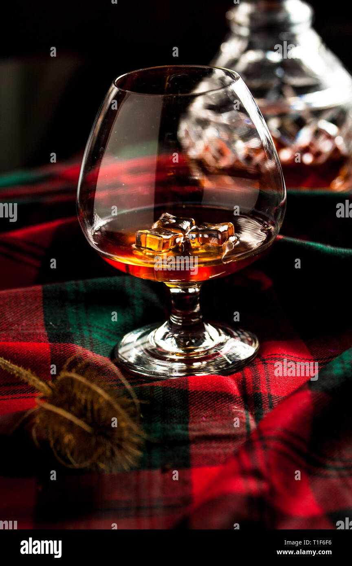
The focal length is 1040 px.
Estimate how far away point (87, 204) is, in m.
0.46
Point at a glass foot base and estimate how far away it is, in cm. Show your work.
Location: (185, 351)
Edge pixels: (114, 353), (258, 347)
Span in the image = √((258 − 114)² + (353 − 347)²) = 144 px
Actual span ≈ 6.3 cm
Depth = focal length × actual span ÷ span in the image = 1040 × 6.3 ÷ 144 = 45.5 cm
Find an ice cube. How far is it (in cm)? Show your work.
Location: (158, 239)
Edge pixels: (136, 239), (183, 239)
Span in the image = 183 − 136 = 47 px
Actual span ≈ 2.0 cm
Depth = focal length × actual span ÷ span in the image = 1040 × 2.0 ÷ 47 = 44.3 cm
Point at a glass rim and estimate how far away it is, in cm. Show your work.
Location: (178, 66)
Edge pixels: (113, 82), (239, 77)
Span in the image = √((239 − 113)² + (82 − 77)²) = 126 px
Actual span ≈ 5.5 cm
Depth = focal length × actual span ÷ span in the image = 1040 × 5.5 ÷ 126 = 45.4 cm
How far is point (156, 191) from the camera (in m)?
0.47
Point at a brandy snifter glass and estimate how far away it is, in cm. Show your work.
Location: (181, 205)
Edge pixels: (177, 67), (186, 373)
Span in the image = √((186 − 177)² + (373 − 67)²) = 306 px
Actual span ≈ 13.6 cm
Depth = focal length × actual span ÷ span in the image = 1040 × 13.6 ÷ 306 = 46.2 cm
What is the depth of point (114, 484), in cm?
37.8
